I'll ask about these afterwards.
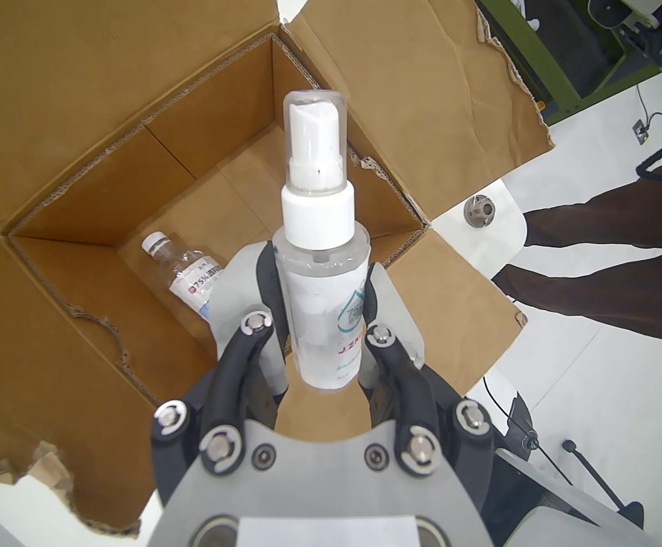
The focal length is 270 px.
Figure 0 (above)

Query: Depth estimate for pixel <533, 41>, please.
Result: 64.1 cm
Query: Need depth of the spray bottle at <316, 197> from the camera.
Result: 8.9 cm
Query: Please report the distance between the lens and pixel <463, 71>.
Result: 20.3 cm
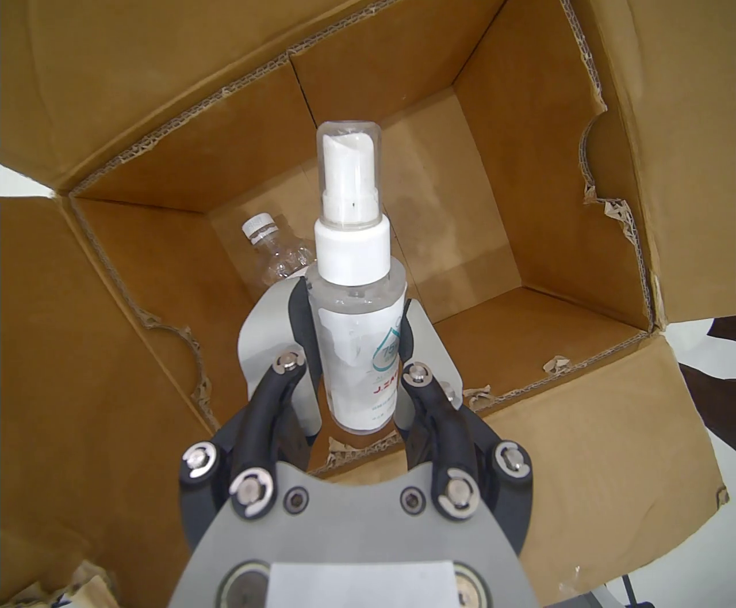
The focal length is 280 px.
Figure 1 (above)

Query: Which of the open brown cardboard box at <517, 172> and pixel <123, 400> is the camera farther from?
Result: The open brown cardboard box at <517, 172>
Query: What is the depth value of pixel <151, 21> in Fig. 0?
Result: 16.6 cm
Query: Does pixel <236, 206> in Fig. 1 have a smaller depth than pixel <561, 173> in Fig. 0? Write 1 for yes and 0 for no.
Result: 1
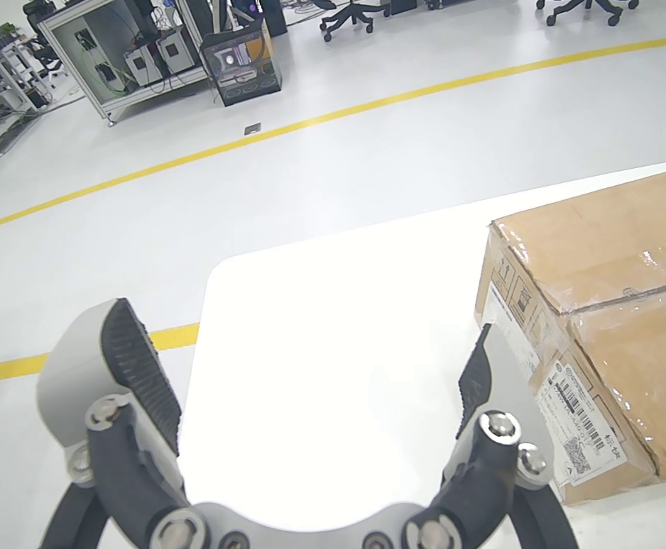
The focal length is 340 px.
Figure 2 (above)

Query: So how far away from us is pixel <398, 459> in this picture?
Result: 33.8 cm
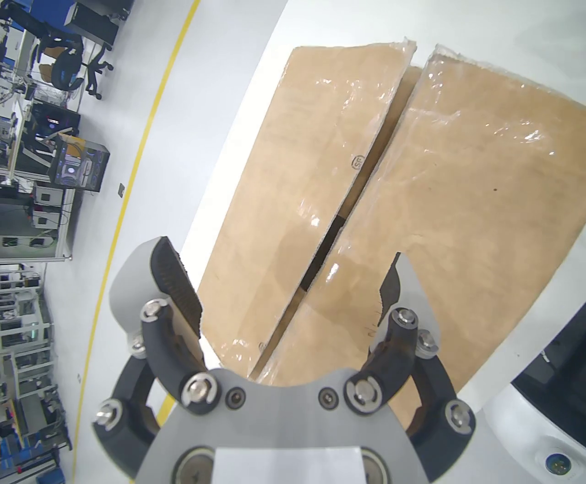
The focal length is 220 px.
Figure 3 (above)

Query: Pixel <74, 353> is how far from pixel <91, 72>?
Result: 346.2 cm
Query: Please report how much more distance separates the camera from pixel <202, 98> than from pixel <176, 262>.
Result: 137.4 cm
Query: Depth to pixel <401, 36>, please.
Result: 28.5 cm
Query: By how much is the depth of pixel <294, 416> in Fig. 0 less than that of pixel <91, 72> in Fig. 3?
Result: 207.3 cm
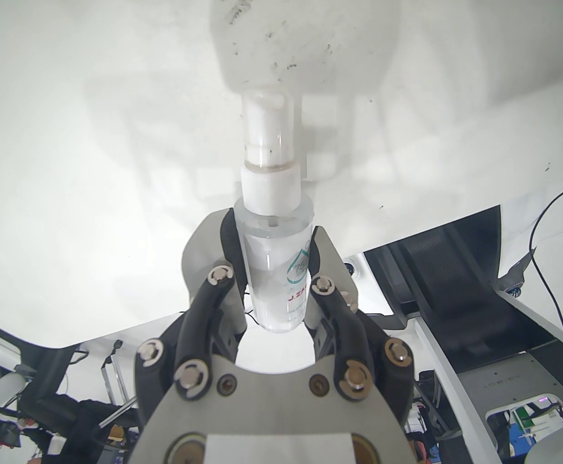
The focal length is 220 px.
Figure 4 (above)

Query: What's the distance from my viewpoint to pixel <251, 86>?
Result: 9.3 cm
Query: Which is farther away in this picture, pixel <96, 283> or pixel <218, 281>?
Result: Pixel <96, 283>
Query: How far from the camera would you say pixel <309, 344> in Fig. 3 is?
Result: 21.0 cm
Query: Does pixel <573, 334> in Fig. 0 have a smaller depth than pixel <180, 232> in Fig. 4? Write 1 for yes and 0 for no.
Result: 0
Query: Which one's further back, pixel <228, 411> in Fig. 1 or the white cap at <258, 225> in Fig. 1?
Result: The white cap at <258, 225> in Fig. 1
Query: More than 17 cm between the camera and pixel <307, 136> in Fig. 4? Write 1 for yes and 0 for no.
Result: 0
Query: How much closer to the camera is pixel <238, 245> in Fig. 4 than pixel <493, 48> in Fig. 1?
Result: 6.9 cm
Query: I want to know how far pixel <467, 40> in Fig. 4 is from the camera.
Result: 8.2 cm
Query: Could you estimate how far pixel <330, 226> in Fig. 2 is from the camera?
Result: 157.8 cm
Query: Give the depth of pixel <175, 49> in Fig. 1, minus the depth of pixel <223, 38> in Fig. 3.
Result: -130.0 cm
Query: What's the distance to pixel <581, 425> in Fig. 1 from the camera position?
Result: 16.3 cm
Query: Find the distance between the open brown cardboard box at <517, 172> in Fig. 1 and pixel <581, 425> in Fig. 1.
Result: 20.4 cm
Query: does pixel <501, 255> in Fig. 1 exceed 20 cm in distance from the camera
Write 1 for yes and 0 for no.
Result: 1
